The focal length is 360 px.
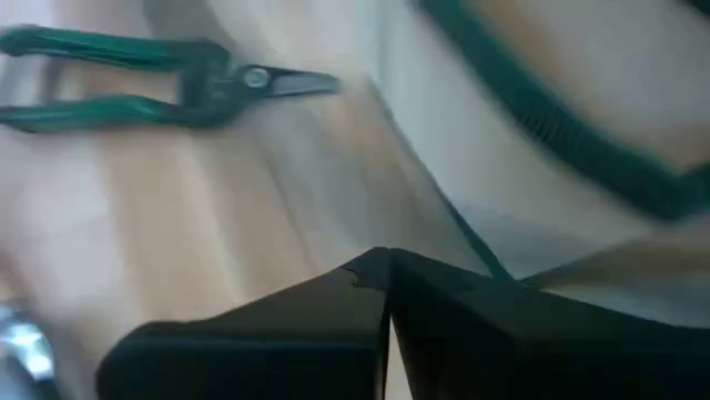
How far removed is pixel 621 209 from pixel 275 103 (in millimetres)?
167

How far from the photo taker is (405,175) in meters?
0.166

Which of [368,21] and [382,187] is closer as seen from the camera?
[382,187]

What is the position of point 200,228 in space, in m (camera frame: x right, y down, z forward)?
(-0.071, 0.012, 0.164)

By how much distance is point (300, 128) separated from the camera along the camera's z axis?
0.174 m

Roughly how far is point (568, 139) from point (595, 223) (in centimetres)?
4.0

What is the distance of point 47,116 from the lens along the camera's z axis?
6.54 inches

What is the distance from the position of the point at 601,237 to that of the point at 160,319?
194 millimetres

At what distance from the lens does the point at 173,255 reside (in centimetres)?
16.1

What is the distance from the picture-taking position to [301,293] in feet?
0.185

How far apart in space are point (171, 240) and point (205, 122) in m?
0.058

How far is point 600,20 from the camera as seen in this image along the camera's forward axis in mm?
182

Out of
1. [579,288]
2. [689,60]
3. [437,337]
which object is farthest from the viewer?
[689,60]

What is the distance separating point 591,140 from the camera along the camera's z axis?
0.167 m

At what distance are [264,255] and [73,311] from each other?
3.41 inches

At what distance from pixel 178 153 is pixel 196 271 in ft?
0.190

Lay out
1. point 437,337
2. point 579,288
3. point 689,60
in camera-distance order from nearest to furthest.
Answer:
point 437,337 < point 579,288 < point 689,60

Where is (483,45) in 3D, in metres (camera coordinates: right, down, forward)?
(0.065, -0.079, 0.182)

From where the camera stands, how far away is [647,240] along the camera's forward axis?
15.4 centimetres

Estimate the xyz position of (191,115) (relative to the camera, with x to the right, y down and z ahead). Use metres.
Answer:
(-0.078, -0.041, 0.171)

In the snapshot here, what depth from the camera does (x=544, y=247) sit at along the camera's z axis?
0.511ft

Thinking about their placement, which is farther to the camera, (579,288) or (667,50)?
(667,50)
